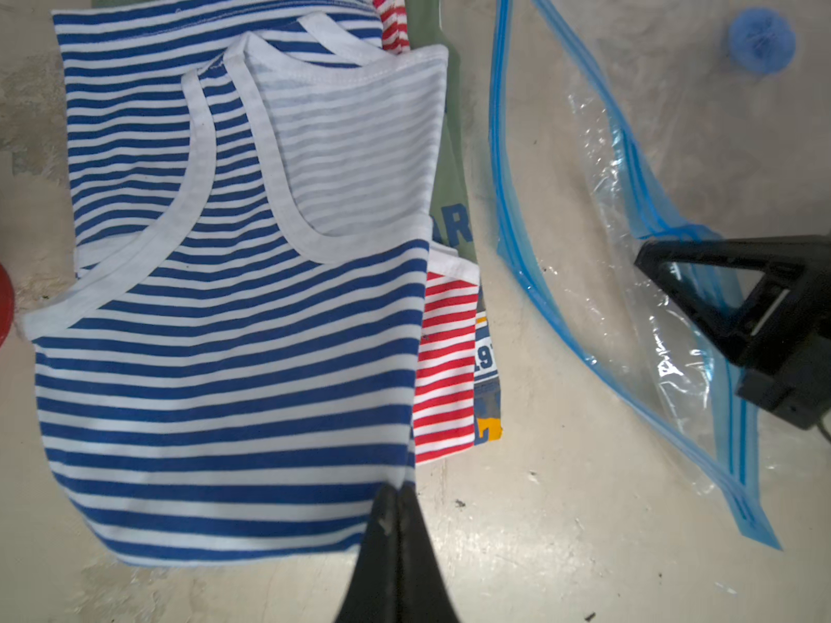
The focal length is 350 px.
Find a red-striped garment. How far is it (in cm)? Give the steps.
Pixel: (446, 362)
Edge pixels: (443, 456), (449, 249)
Apparent span = √((449 - 443)² + (456 - 249)²) = 207 px
True span ≈ 11.9 cm
Depth = focal length · true span / apparent span = 350 · 11.9 / 207 = 20.1 cm
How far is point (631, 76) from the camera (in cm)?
28.0
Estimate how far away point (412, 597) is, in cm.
6.1
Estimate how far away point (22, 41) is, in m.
0.269
